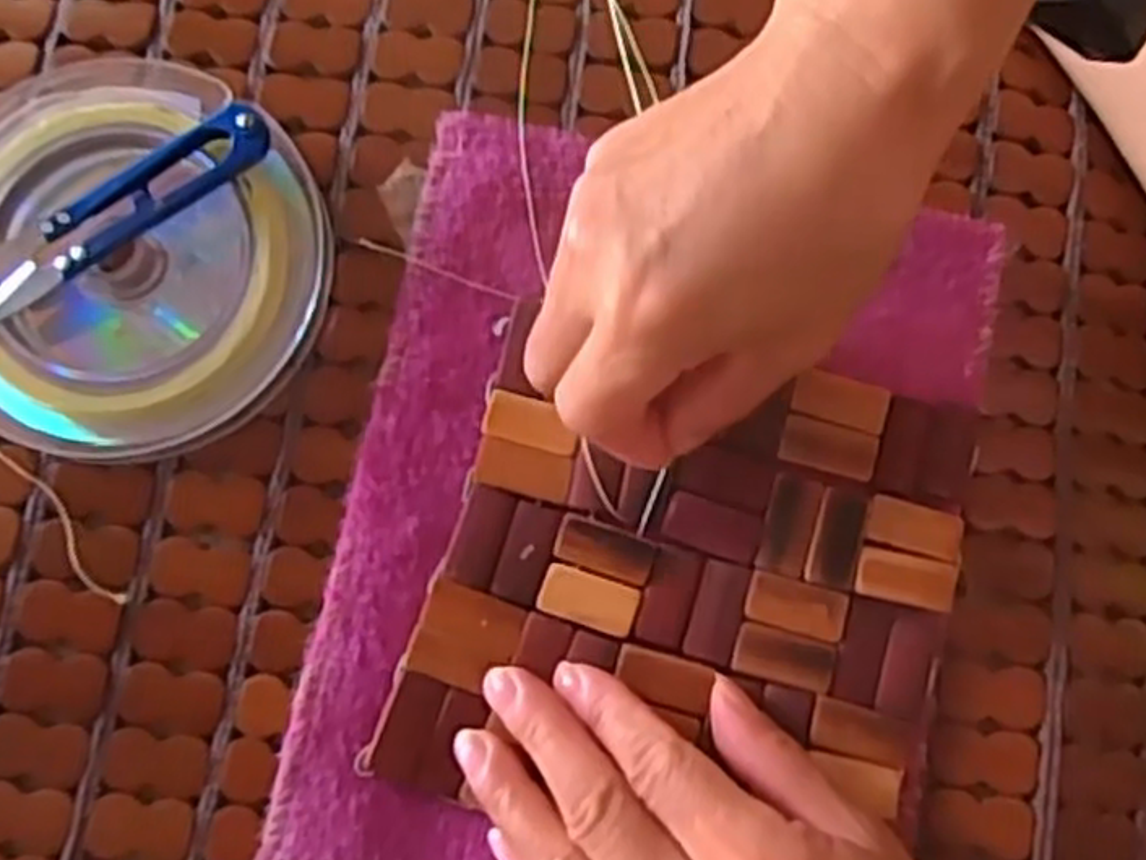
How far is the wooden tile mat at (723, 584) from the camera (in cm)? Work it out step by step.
Edges: (443, 549), (940, 661)
Real size ≈ 14.5 cm
Size in pixels = √((940 - 443)² + (661 - 549)²) = 509 px
Focal length ≈ 1110 px
Distance = focal length · real size / size in pixels = 1110 · 14.5 / 509 = 31.6 cm
